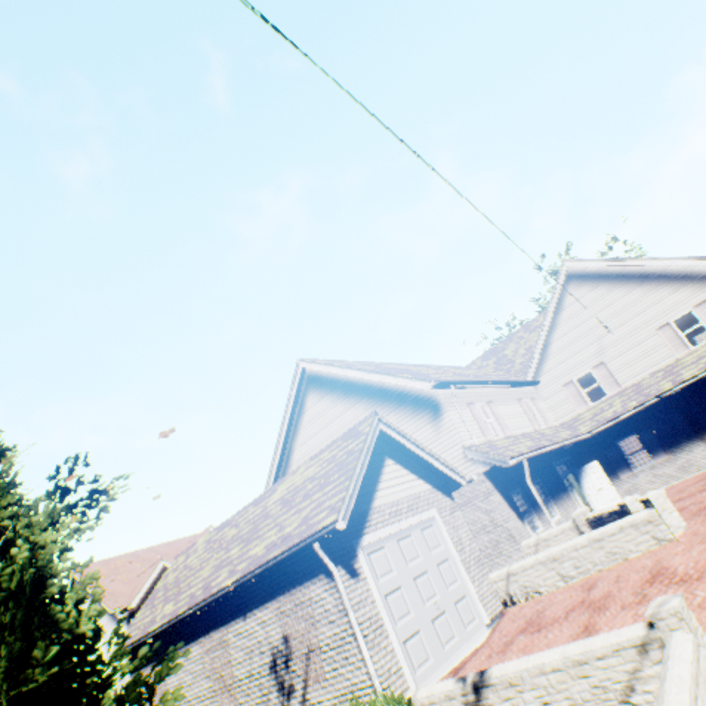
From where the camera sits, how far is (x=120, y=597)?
32.9m

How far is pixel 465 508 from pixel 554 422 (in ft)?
32.7

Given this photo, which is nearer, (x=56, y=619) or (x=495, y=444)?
(x=56, y=619)

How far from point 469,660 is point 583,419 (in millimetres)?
15165

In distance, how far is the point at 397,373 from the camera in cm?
1831

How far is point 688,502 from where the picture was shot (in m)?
12.7

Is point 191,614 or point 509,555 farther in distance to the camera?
point 509,555

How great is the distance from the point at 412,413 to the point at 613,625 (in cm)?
1003

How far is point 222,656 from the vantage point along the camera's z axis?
12.2 meters

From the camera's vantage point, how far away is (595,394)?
30195mm

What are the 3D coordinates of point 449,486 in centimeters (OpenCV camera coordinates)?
(292, 400, 1408)

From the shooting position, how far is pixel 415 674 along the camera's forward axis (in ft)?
31.7

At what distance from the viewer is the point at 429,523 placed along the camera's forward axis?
12.7m

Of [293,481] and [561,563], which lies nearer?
[561,563]

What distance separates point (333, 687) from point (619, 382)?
18692 mm

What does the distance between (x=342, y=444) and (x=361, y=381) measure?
6775 millimetres

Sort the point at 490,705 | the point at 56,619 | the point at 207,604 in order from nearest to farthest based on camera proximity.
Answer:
the point at 56,619 < the point at 490,705 < the point at 207,604

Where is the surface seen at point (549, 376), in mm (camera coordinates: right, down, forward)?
(10312, 1270, 24139)

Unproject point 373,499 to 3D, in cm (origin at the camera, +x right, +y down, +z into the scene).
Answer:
(55, 361, 1167)

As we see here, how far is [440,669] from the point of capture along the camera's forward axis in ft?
33.4

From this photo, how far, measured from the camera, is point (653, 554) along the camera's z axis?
10.2 metres

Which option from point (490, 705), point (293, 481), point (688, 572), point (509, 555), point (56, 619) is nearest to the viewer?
point (56, 619)

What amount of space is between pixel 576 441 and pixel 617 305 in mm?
6984
